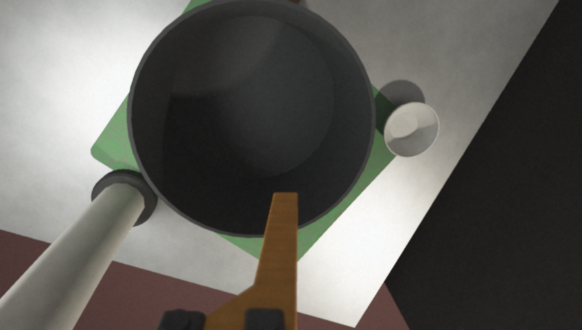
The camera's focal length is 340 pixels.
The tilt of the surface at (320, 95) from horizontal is 0°.
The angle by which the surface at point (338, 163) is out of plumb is 1°.
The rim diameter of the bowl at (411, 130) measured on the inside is 81 mm.
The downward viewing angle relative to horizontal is 69°.
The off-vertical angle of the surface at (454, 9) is 90°.
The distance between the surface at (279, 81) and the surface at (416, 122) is 221 mm.
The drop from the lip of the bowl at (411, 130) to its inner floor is 28 mm.
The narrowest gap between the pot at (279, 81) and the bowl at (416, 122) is 68 mm.
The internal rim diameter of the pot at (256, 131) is 238 mm.
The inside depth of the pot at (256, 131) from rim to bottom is 155 mm.
